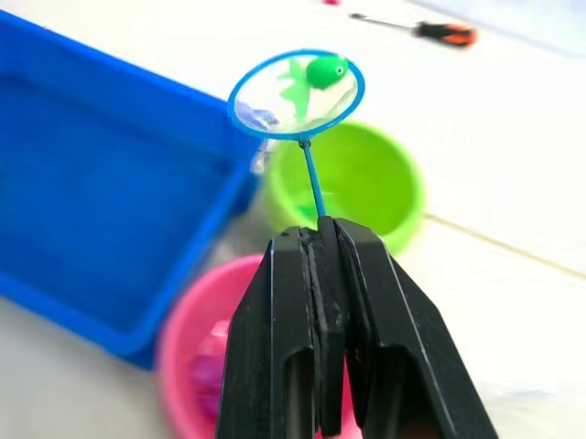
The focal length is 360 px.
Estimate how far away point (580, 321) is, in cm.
31.7
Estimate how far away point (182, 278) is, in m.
0.218
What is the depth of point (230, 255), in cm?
28.5
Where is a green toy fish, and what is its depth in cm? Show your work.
Pixel: (324, 72)
Edges: (289, 62), (320, 90)
Size in the image = √((320 - 289)² + (90 - 62)²) = 42 px
Real size ≈ 2.3 cm
Distance from the camera = focal length · real size / size in the image = 360 · 2.3 / 42 = 19.7 cm
